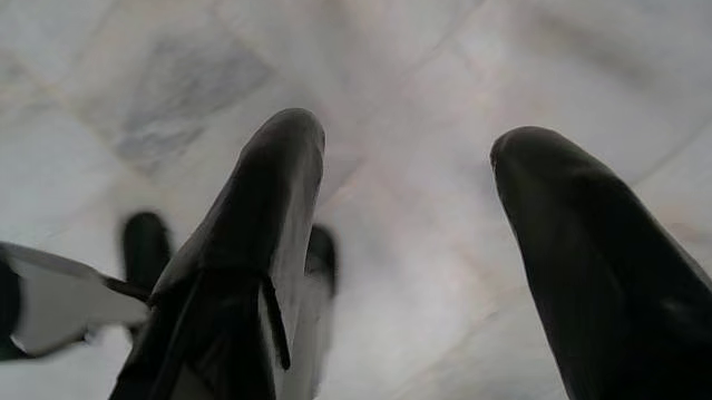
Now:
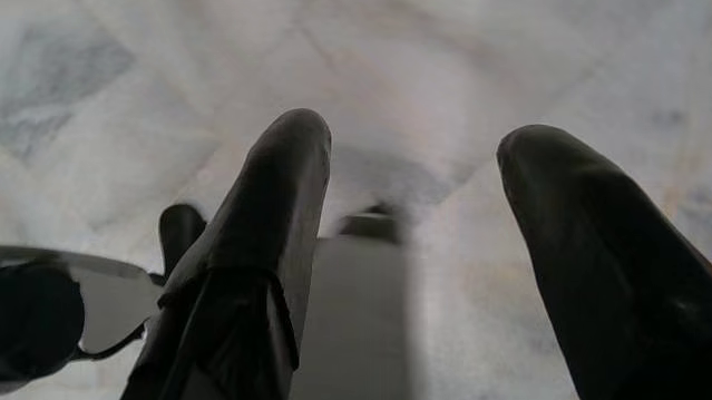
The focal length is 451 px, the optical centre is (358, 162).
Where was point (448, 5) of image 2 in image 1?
[602, 23]
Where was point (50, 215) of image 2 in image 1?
[176, 233]
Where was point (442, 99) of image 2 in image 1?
[595, 118]
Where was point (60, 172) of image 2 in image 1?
[189, 188]
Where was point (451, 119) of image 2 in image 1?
[605, 138]
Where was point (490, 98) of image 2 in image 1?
[645, 117]
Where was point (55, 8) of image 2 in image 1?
[190, 20]
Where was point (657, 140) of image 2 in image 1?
out of view
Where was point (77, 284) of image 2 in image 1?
moved
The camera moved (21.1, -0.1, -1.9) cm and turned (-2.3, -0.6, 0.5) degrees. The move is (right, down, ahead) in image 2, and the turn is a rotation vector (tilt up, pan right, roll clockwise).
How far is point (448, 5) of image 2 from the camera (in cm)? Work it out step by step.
In image 1: (602, 23)
Lens distortion: small
Corrected for the turn = (602, 23) rotated by (2.3, 0.6, -0.5) degrees = (610, 0)
Shift in x = 610 − 448 = 162 px
Pixels from centre = 610 − 358 = 252 px
Depth = (focal length × move right − pixels from centre × move ahead) ÷ shift = (451 × 21.1 − 252 × (-1.9)) ÷ 162 = (9516.1 − (-478.8)) ÷ 162 = 9994.9 ÷ 162 = 61.7 cm
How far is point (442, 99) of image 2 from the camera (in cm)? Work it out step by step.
In image 1: (595, 118)
Lens distortion: small
Corrected for the turn = (595, 118) rotated by (2.3, 0.6, -0.5) degrees = (602, 97)
Shift in x = 602 − 442 = 160 px
Pixels from centre = 602 − 358 = 244 px
Depth = (focal length × move right − pixels from centre × move ahead) ÷ shift = (451 × 21.1 − 244 × (-1.9)) ÷ 160 = (9516.1 − (-463.6)) ÷ 160 = 9979.7 ÷ 160 = 62.4 cm
